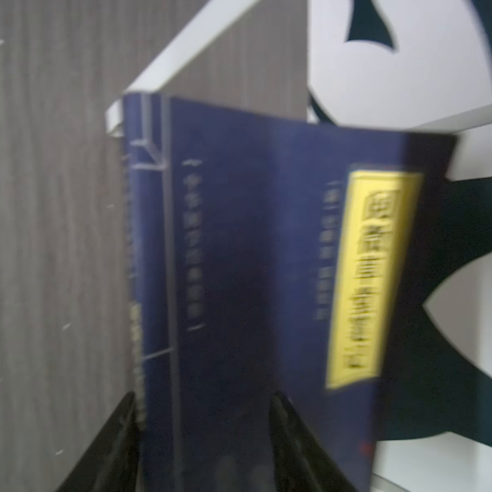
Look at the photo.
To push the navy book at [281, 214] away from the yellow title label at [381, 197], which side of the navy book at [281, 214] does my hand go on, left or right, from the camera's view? right
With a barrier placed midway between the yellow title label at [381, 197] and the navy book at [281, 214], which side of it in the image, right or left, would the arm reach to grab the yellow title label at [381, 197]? right
